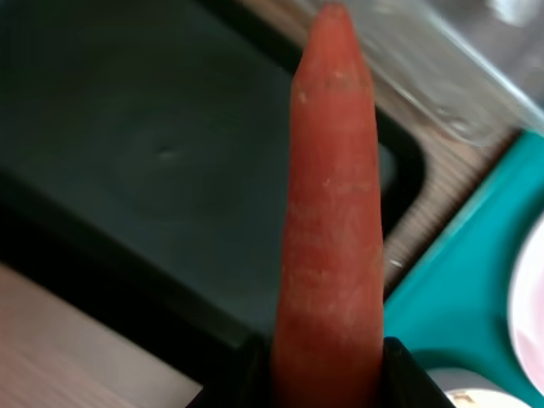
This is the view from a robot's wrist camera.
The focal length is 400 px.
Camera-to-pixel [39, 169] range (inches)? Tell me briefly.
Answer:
Maybe 10.4 inches.
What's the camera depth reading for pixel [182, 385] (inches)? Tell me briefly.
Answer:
Somewhere near 11.1 inches.
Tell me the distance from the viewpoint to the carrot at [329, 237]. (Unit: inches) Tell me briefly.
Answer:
Looks like 2.9 inches.
